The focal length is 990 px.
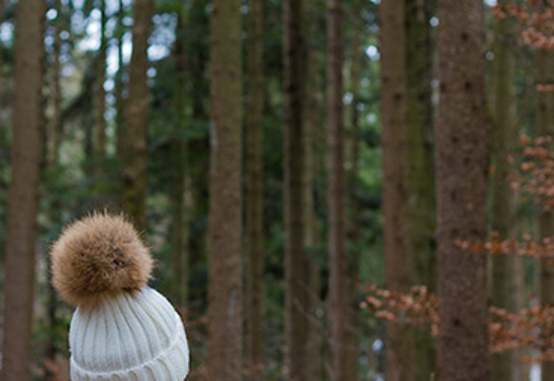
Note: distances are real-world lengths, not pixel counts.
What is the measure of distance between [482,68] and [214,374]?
3904mm

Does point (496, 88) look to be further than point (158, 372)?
Yes

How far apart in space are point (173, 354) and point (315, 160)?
18101mm

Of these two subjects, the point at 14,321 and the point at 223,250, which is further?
the point at 14,321

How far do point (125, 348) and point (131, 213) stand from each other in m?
9.22

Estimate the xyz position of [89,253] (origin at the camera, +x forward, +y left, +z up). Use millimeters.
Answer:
(2177, 407, -138)

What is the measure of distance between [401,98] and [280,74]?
320 inches

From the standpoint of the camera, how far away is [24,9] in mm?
12908

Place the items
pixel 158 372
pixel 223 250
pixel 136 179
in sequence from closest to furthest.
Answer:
1. pixel 158 372
2. pixel 223 250
3. pixel 136 179

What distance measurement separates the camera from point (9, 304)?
41.9ft

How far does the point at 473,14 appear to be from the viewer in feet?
28.2

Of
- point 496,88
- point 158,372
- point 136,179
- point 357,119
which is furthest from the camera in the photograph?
point 357,119

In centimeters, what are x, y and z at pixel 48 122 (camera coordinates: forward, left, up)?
(2337, 530, 157)

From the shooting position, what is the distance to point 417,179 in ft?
46.5

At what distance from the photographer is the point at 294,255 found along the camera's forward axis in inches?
646

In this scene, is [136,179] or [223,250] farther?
[136,179]

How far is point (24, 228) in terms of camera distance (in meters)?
12.9

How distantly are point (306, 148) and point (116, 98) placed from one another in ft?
17.0

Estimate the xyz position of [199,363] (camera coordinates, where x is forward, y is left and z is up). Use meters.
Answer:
(15.99, 1.24, -2.78)

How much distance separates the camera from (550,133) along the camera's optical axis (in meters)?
14.1

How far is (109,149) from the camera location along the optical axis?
27595 mm

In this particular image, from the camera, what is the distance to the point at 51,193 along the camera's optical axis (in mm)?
19644

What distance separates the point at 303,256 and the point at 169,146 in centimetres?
388
